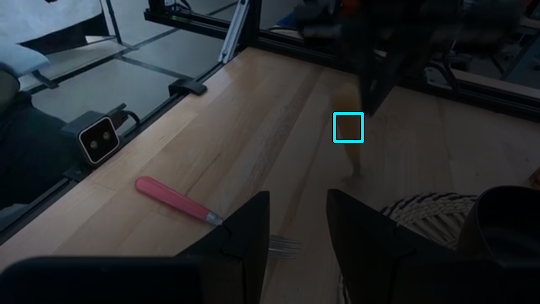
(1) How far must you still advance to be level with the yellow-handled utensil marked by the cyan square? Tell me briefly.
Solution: Around 16.4 centimetres to go.
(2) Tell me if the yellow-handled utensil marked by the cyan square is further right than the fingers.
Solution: yes
